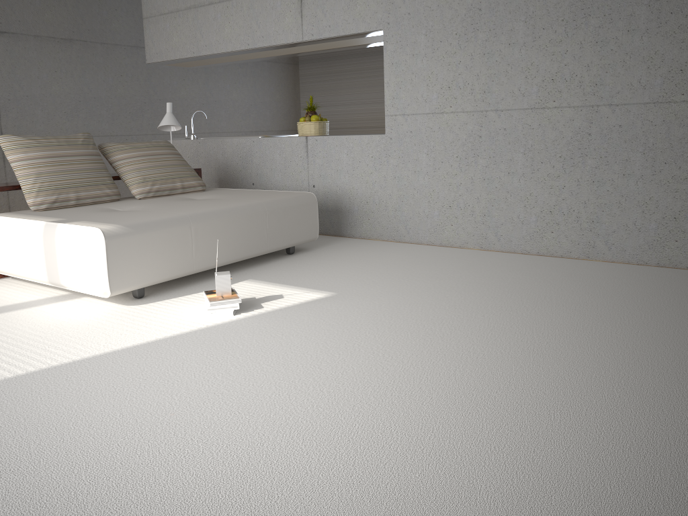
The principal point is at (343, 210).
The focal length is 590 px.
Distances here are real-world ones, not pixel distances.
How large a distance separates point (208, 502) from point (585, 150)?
3.83 m

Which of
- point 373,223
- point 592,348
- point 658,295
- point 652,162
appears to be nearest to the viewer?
point 592,348

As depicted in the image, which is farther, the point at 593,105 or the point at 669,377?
the point at 593,105

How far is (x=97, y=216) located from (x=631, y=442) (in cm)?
358

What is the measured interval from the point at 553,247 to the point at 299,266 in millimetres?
2043

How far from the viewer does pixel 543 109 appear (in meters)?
4.69

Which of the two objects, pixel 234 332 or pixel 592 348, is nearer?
pixel 592 348

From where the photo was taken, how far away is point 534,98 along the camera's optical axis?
4719 mm

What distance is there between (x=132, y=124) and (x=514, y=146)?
559 cm

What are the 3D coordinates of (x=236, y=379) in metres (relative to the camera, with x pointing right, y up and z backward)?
(-0.47, -0.74, -2.59)

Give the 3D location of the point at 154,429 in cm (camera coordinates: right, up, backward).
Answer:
(-69, -80, -218)

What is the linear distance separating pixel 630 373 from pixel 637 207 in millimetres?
2203

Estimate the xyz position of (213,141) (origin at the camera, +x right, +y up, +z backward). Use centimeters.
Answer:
(-151, 80, -688)

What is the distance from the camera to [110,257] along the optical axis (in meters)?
3.65

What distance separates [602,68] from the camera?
14.5 feet

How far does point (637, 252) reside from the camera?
4.43 m

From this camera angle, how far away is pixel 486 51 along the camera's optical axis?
490cm

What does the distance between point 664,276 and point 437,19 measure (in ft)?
8.91

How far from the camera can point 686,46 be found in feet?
13.4

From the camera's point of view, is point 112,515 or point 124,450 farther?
point 124,450

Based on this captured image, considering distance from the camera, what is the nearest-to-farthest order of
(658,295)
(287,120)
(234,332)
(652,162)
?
1. (234,332)
2. (658,295)
3. (652,162)
4. (287,120)

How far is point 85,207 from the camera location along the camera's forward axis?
15.6 ft

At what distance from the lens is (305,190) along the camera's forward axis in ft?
20.3
